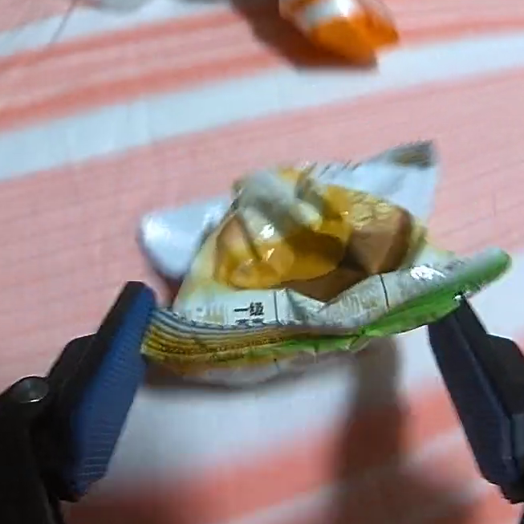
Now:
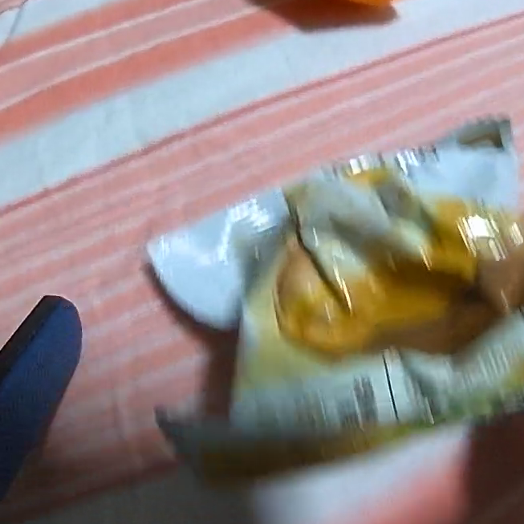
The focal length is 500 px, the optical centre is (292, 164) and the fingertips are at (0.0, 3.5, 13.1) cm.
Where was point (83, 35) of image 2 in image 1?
[116, 47]
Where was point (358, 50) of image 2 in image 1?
[337, 90]
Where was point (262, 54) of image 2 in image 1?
[259, 83]
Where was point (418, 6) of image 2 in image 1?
[398, 60]
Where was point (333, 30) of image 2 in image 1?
[321, 72]
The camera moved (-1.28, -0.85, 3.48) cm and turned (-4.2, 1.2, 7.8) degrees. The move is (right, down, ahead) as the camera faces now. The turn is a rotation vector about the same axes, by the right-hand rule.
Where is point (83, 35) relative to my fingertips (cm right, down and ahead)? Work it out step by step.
In image 1: (116, 47)
Lens distortion: too large to triangulate
Depth ≈ 17.1 cm
Right of the camera ≈ -7.8 cm
Down from the camera ≈ -4.8 cm
Offset = (right, down, depth) − fingertips = (-7.8, -4.8, 17.1) − (0.0, 3.5, 13.1) = (-7.8, -8.3, 4.0) cm
Would the fingertips close on that exact spot? no
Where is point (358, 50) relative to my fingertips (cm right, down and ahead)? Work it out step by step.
In image 1: (337, 90)
Lens distortion: small
With the camera's turn undone = (337, 90) rotated by (4.2, -1.2, -7.8) degrees = (314, 48)
Parallax in x = 314 − 358 = -44 px
Pixels from centre = 314 − 292 = 22 px
Depth = (focal length × move right − pixels from centre × move ahead) ÷ parallax = (500 × (-1.28) − 22 × 3.48) ÷ (-44) = (-640 − 76.56) ÷ (-44) = -716.56 ÷ (-44) = 16.3 cm
Right of the camera = (x − centre x) × depth ÷ focal length = (358 − 292) × 16.3 ÷ 500 = 2.2 cm
Down from the camera = (y − centre y) × depth ÷ focal length = (50 − 164) × 16.3 ÷ 500 = -3.7 cm
Offset = (right, down, depth) − fingertips = (2.2, -3.7, 16.3) − (0.0, 3.5, 13.1) = (2.2, -7.2, 3.2) cm
Would the fingertips close on that exact spot? no
